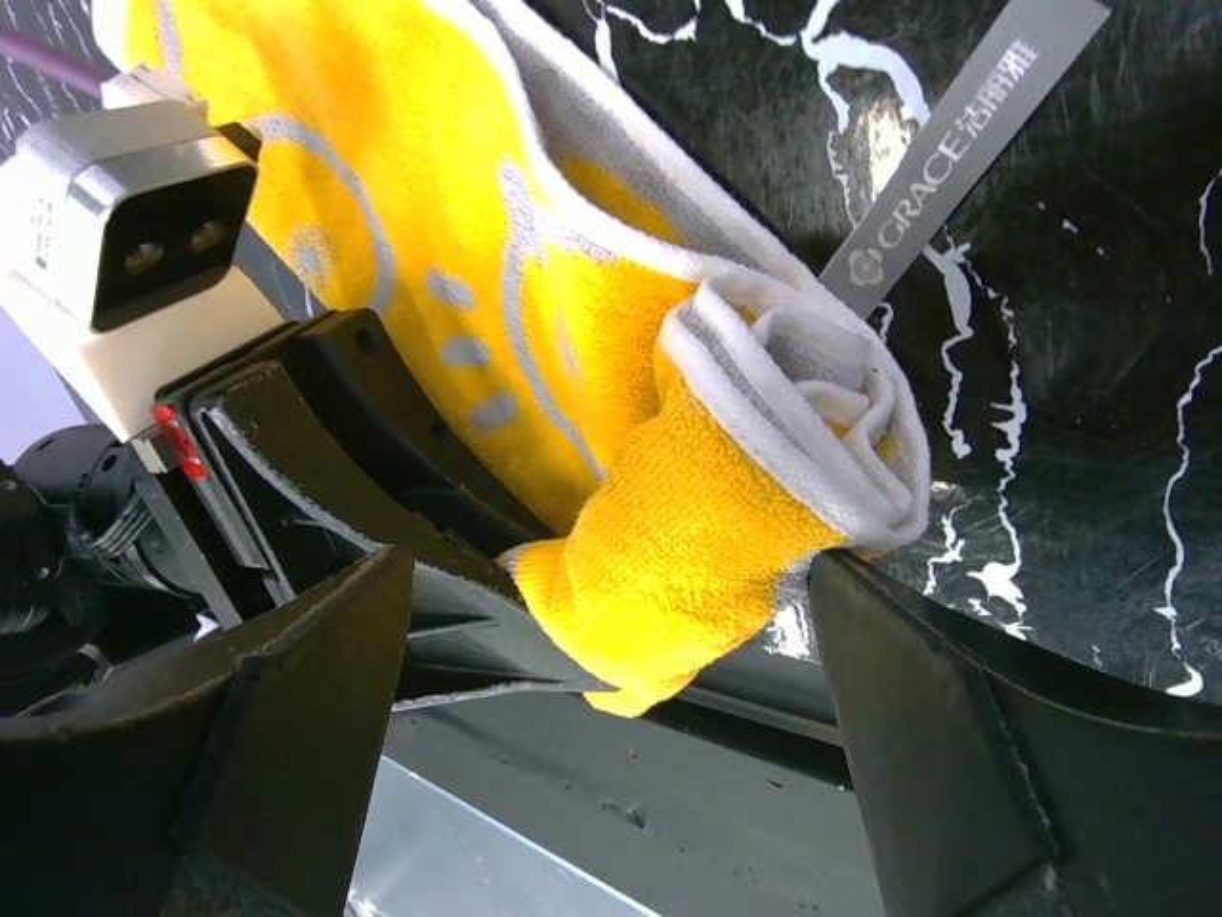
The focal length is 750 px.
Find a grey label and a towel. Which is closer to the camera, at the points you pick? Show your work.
Grey label: pixel (1033, 42), depth ~ 11.1 cm
Towel: pixel (707, 428), depth ~ 13.5 cm
Compare the depths: 11.1 < 13.5
Closer: grey label
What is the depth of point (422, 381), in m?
0.236
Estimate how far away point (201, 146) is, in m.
0.166
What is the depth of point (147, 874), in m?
0.067
